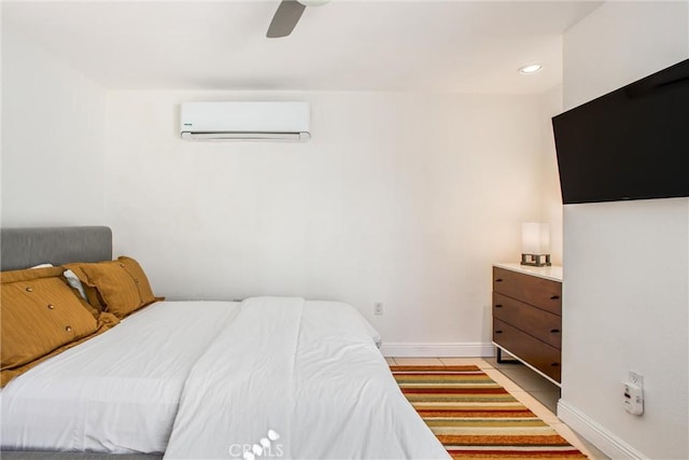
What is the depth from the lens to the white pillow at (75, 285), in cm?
222.7
